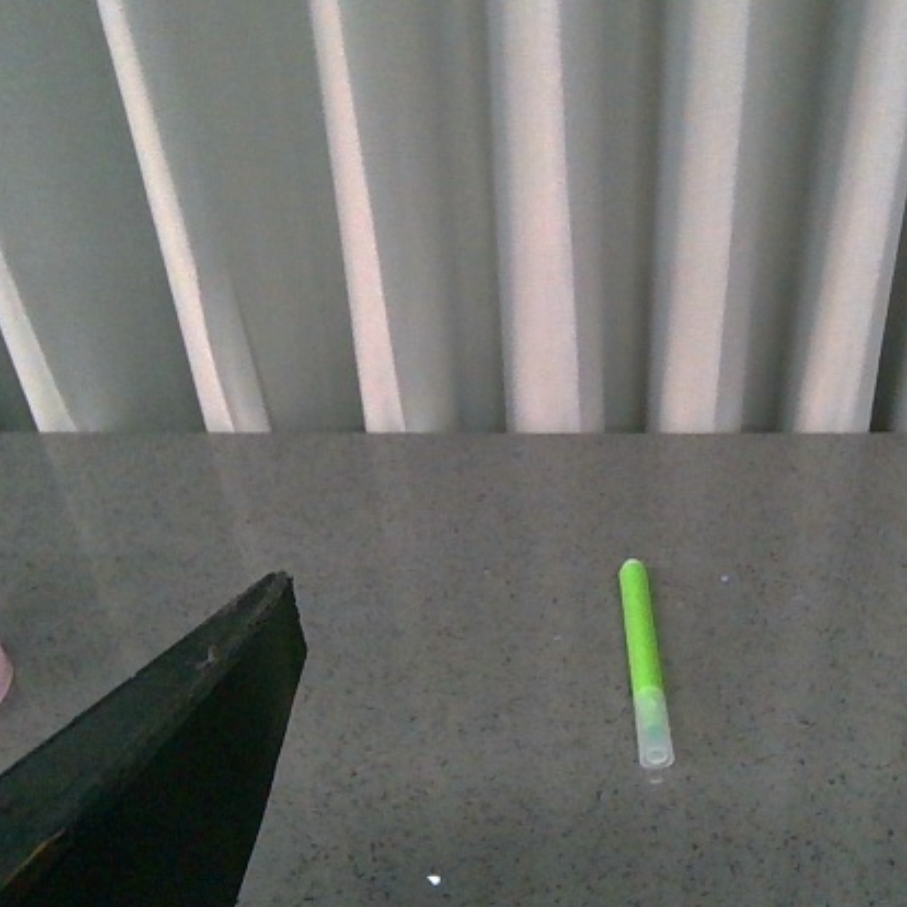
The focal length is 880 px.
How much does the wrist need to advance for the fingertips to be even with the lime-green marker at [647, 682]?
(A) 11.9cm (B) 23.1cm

(B)

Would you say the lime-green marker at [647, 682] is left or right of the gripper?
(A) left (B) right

(B)

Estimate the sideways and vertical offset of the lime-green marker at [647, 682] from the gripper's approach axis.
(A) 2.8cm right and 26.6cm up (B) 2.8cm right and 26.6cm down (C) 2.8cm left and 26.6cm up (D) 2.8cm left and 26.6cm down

(B)

